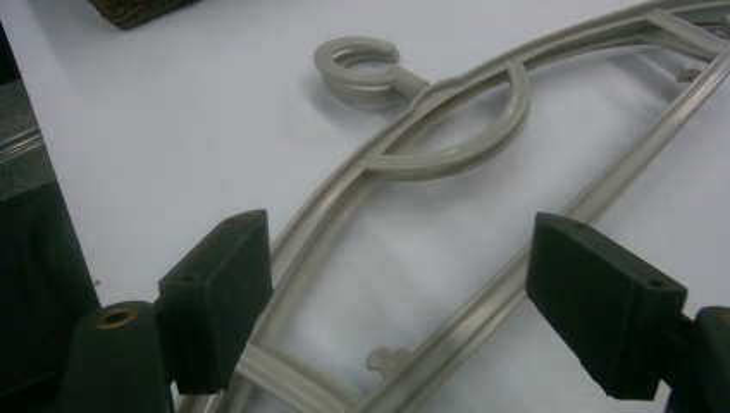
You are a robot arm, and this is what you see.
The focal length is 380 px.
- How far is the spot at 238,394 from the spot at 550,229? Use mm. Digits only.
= 136
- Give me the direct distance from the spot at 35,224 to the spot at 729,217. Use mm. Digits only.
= 464
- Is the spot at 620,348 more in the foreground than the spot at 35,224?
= yes
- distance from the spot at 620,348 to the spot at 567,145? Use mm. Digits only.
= 179
